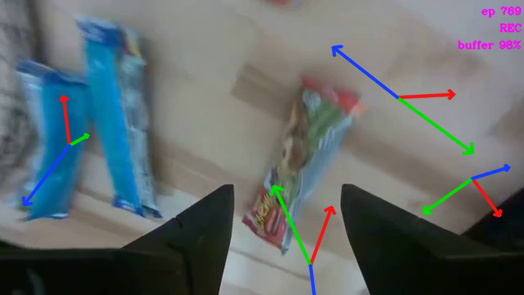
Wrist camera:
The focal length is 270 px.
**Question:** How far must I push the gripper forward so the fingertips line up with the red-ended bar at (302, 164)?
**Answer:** 7.3 centimeters

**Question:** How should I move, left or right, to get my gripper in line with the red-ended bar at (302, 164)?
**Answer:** right

